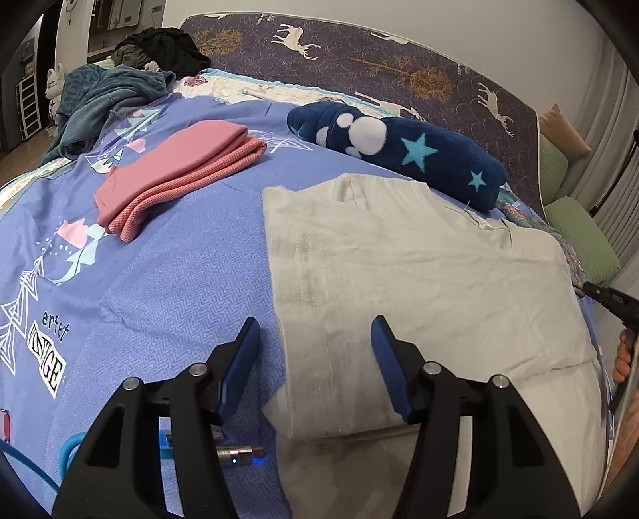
Prompt: Which is nearer to us in this shot, point (202, 279) or the small lit connector at (239, 454)?
[A] point (202, 279) [B] the small lit connector at (239, 454)
Response: B

Prompt: Distance from camera: which is greater, point (229, 57) or point (287, 360)?
[A] point (229, 57) [B] point (287, 360)
Response: A

Prompt: Give me the difference in range between point (466, 175) and point (189, 234), the first being farther.
[A] 10.5 centimeters [B] 6.9 centimeters
Response: A

Prompt: What depth would a depth sensor at the camera report for point (126, 302)?
[A] 18.8 centimeters [B] 5.6 centimeters [C] 8.4 centimeters [D] 12.6 centimeters
Response: D

Prompt: Can you tell if point (268, 107) is more than 80 centimeters away from the camera?
[A] Yes [B] No
Response: B

